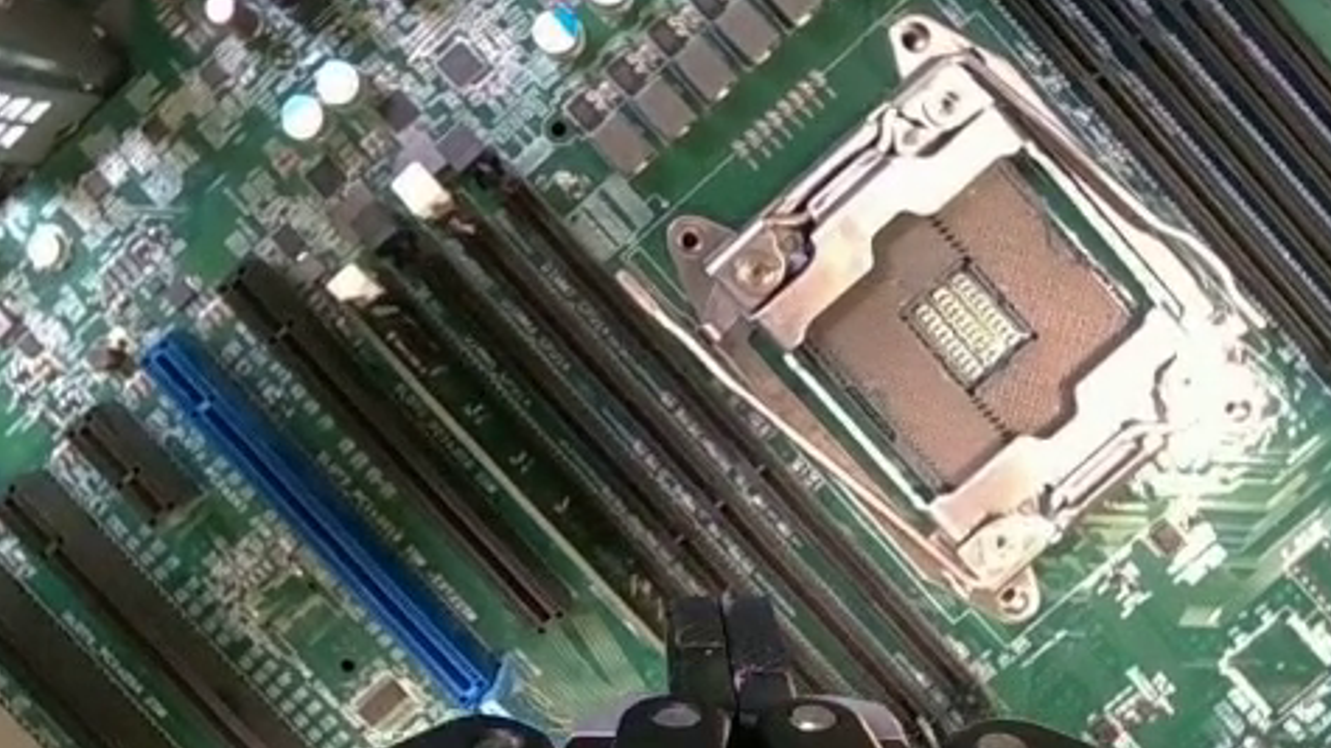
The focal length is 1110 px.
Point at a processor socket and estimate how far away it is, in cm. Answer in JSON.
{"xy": [970, 317], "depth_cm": 20.8}
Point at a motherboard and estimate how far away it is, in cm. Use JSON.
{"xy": [755, 138], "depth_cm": 20.7}
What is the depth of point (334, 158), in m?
0.210
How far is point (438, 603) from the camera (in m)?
0.214
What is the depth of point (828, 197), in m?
0.203
